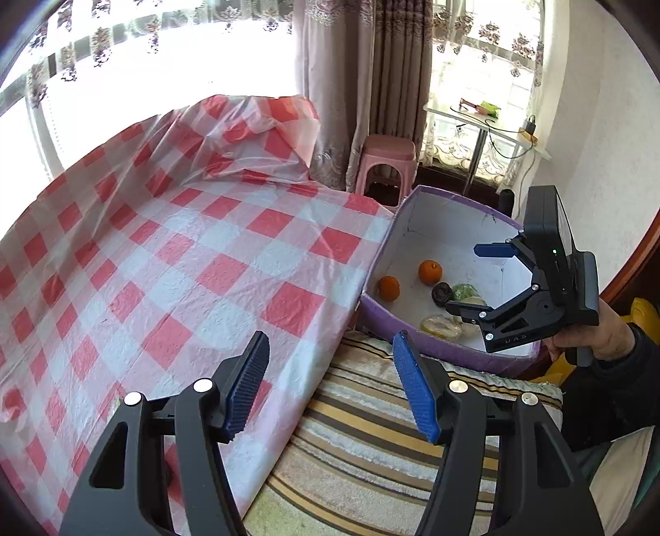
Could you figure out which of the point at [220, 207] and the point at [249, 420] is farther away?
the point at [220, 207]
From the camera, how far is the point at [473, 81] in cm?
112.1 cm
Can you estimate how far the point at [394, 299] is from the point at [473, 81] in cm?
170.9 cm
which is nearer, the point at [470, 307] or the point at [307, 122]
the point at [470, 307]
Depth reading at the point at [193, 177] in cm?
46.6 cm
